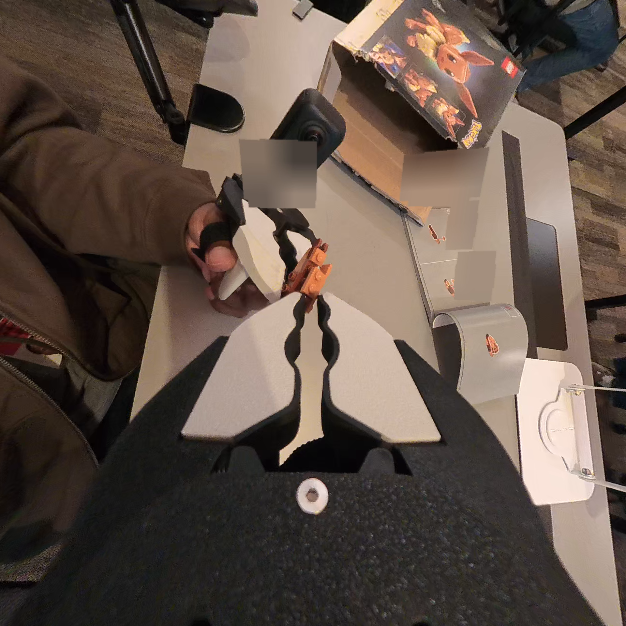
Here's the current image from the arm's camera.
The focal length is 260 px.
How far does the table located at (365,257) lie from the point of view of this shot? 39.6cm
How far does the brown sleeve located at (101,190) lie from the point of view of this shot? 27.3cm
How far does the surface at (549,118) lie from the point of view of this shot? 209.0cm
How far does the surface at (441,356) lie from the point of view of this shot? 40.8cm
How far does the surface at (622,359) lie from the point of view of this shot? 152.3cm
